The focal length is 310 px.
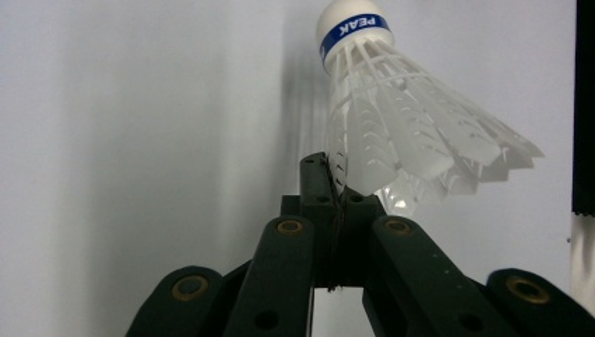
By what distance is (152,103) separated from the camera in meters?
0.138

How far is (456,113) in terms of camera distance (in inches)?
3.22

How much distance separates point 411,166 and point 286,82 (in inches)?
3.29

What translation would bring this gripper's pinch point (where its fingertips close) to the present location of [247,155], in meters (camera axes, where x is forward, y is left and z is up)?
(0.029, 0.033, 0.014)

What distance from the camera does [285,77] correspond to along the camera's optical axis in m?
0.144

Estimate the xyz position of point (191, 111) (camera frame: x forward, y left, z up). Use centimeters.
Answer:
(14.0, 4.9, 2.6)

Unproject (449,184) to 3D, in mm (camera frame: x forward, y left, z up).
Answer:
(90, -45, -5)

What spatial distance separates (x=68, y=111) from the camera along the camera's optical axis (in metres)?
0.134

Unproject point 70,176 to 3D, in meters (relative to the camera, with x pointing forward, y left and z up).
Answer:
(0.134, 0.101, -0.003)

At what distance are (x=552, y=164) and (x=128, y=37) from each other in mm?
219

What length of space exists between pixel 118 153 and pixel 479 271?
184 millimetres

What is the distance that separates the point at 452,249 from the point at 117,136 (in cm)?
16.9

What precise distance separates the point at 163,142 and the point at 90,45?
0.054m

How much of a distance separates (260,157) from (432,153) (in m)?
0.083

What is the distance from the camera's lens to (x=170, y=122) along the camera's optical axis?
139 mm

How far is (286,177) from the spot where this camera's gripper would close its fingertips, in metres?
0.034

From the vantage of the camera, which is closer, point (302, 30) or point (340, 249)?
point (340, 249)

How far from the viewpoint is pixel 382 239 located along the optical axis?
0.232 feet

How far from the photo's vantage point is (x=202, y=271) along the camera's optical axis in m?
0.062

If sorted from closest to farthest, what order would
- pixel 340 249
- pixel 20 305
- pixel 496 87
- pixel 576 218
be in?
pixel 340 249 < pixel 20 305 < pixel 496 87 < pixel 576 218

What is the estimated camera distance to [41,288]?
0.133m

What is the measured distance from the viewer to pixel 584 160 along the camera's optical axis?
169 mm

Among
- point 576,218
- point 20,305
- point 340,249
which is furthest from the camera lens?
point 576,218

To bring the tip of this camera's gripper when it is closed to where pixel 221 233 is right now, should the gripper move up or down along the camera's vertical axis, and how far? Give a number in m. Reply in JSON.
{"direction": "down", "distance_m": 0.023}

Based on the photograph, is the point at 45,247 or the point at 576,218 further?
the point at 576,218

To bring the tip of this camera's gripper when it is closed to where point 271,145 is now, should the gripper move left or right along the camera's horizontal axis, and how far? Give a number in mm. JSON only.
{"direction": "left", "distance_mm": 22}

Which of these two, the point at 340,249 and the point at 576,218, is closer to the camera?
the point at 340,249
